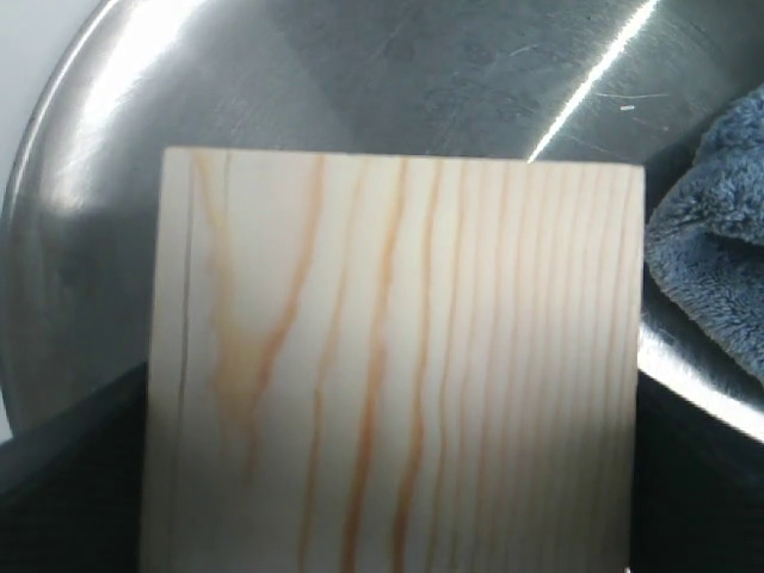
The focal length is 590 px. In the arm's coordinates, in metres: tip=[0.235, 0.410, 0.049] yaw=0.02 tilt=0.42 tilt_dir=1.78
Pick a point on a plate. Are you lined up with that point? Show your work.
Plate: pixel (359, 72)
Spot straight below the gripper: (397, 387)
Offset right in the picture ~ -0.013 m
Offset up in the picture ~ 0.097 m
Picture right, in the arm's axes = (cos(yaw), sin(yaw)) = (cos(0.02), sin(0.02)) = (1.000, 0.020)
Picture up, in the arm's axes = (-sin(yaw), cos(yaw)) = (-0.020, 1.000)
Move = offset right * picture right + offset up * picture up = -0.013 * (1.000, 0.020) + 0.097 * (-0.020, 1.000) = (-0.015, 0.097) m
Target = tip + move = (0.235, 0.410) + (-0.015, 0.097) = (0.220, 0.507) m
Distance to move = sqrt((-0.015)**2 + 0.097**2) = 0.098 m
Lined up (within 0.02 m)? 0.098 >= 0.02, so no
